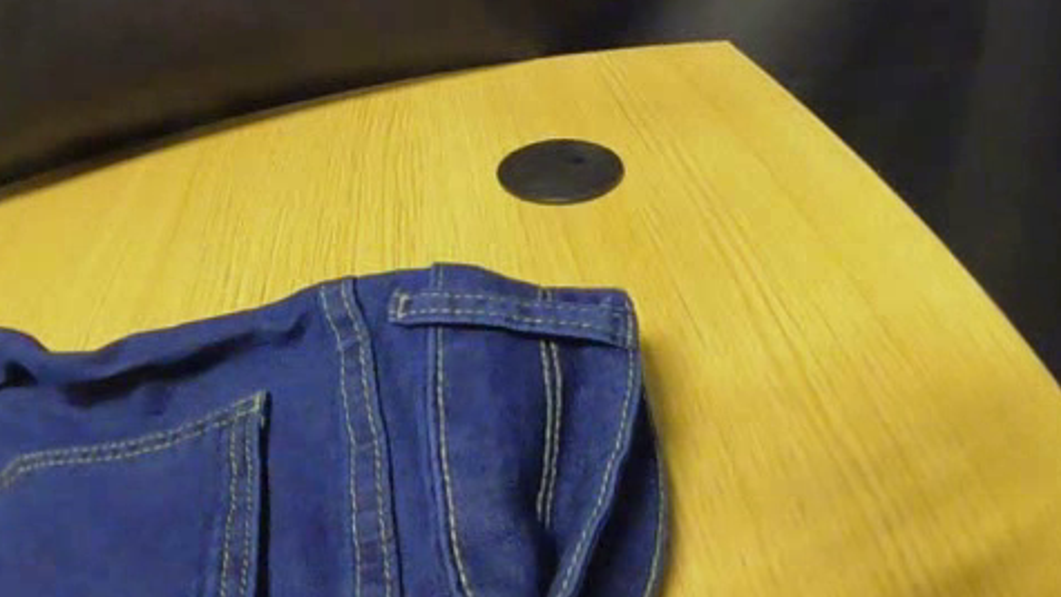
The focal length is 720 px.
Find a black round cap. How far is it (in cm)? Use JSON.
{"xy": [561, 171], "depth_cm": 32.5}
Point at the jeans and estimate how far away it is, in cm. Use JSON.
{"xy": [99, 557], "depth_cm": 16.9}
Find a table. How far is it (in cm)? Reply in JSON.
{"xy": [878, 468], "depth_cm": 20.4}
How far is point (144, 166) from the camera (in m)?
0.369
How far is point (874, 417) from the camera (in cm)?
21.8
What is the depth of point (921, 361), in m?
0.231
